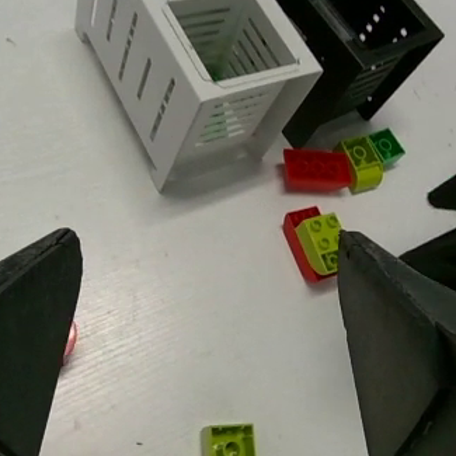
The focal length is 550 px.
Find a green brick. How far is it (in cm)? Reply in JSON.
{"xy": [229, 445], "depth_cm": 37.4}
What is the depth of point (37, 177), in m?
0.44
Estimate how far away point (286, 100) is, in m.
0.44
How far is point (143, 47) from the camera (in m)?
0.41
